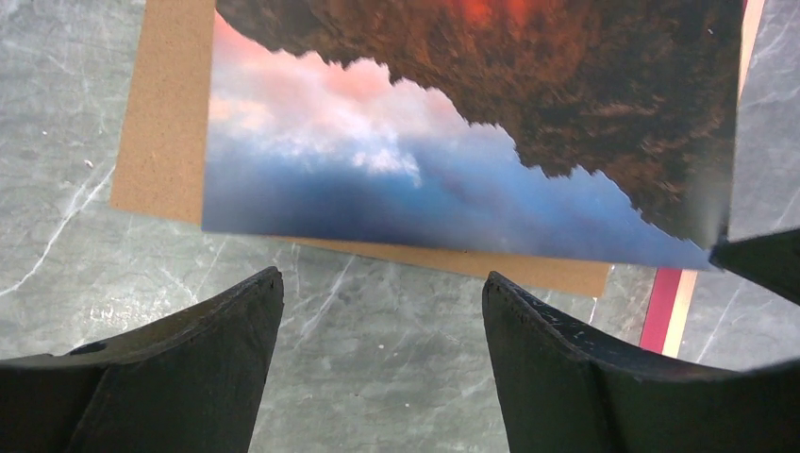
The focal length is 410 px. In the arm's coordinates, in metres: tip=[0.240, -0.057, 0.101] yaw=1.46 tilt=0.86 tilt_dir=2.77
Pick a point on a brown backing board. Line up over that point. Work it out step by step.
Brown backing board: pixel (157, 189)
Where the gripper would land: (343, 249)
Error right in the picture ≈ -0.095 m
Error up in the picture ≈ 0.033 m
Picture right, in the arm's axes = (cos(yaw), sin(yaw)) = (cos(1.46), sin(1.46)) = (0.111, 0.994)
Picture up, in the arm's axes = (-sin(yaw), cos(yaw)) = (-0.994, 0.111)
Move = error right · picture right + error up · picture up = -0.095 · (0.111, 0.994) + 0.033 · (-0.994, 0.111) = (-0.043, -0.091) m
New position = tip + move = (0.240, -0.057) + (-0.043, -0.091) = (0.197, -0.148) m
Distance to move = √((-0.043)² + (-0.091)²) = 0.101 m
Lined up before moving (within 0.02 m)? 0.101 ≥ 0.02, so no
